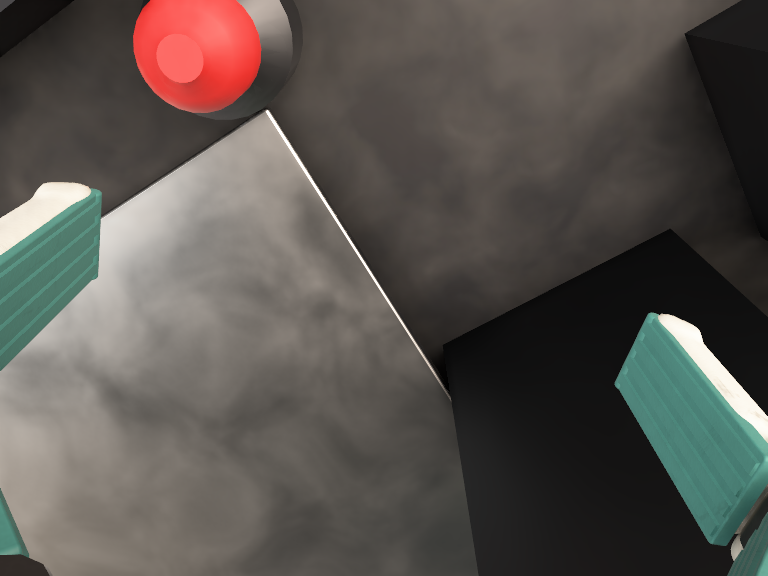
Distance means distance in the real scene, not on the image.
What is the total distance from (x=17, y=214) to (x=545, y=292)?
0.282 m

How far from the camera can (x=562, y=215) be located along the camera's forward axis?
13.49 inches

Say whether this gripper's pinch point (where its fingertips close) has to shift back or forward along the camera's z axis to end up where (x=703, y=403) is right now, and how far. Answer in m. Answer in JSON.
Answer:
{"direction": "back", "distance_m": 0.029}

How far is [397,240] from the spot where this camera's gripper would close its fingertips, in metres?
0.179

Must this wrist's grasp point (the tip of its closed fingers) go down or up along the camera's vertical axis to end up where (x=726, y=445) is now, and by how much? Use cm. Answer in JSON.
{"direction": "down", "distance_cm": 3.2}

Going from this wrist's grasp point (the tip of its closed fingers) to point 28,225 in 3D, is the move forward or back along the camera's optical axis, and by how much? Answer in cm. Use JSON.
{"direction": "back", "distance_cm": 4.0}

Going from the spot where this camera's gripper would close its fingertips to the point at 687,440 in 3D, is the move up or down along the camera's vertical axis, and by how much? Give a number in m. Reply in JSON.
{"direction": "down", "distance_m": 0.033}

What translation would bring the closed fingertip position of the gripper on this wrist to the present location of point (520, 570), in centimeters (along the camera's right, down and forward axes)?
(5.0, 9.8, 5.5)

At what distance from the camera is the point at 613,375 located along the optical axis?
280 mm

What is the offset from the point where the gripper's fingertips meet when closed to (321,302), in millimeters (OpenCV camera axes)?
(-31, 7, 170)

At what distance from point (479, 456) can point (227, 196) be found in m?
0.176

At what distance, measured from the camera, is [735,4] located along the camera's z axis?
29.6cm

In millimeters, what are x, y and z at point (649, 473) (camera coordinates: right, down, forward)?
(95, 66, 230)

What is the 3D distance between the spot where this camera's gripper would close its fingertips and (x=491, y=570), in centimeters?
12.5

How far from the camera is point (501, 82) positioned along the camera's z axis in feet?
1.024

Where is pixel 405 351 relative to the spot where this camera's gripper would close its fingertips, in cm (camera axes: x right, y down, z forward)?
(1.4, 3.3, 17.7)

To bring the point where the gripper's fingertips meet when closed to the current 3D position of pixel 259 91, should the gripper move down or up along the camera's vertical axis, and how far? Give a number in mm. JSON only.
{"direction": "up", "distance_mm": 84}

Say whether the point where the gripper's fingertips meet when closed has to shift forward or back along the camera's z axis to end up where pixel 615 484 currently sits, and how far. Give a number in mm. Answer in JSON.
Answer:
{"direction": "forward", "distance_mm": 62}

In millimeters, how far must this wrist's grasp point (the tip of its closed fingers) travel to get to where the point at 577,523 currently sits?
123

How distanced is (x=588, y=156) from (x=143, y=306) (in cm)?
24.8
